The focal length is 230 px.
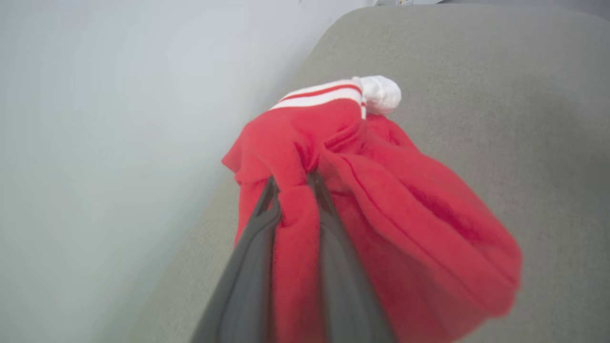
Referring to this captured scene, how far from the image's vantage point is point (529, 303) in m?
0.195

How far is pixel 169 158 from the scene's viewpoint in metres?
0.422

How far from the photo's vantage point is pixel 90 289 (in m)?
0.387

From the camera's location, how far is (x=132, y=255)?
0.428m

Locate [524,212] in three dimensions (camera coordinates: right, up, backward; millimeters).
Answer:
(235, -52, -235)

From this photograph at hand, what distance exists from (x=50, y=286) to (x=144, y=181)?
21.0cm

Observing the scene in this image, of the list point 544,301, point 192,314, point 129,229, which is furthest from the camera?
point 129,229

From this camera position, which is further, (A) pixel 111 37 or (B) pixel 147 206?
(B) pixel 147 206

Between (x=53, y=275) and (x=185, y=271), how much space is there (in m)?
0.224

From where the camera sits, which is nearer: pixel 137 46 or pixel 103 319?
pixel 137 46

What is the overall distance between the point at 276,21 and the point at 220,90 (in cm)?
19.7

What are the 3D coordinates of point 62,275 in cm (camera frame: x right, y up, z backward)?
(-38.1, -17.8, -34.7)

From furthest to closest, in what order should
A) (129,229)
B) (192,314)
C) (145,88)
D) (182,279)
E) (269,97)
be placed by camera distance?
(269,97), (129,229), (145,88), (182,279), (192,314)

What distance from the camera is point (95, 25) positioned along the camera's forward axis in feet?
0.928

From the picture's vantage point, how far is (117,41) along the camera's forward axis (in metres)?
0.307

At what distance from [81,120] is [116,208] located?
153 millimetres

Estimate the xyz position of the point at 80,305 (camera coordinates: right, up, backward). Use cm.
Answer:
(-38.8, -24.9, -38.2)

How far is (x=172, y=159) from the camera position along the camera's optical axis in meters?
0.425

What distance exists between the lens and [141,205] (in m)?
0.411

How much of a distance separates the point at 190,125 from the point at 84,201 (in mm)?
199

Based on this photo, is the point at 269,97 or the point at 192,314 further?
the point at 269,97

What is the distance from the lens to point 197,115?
0.434m

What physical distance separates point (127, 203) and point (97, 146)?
110mm
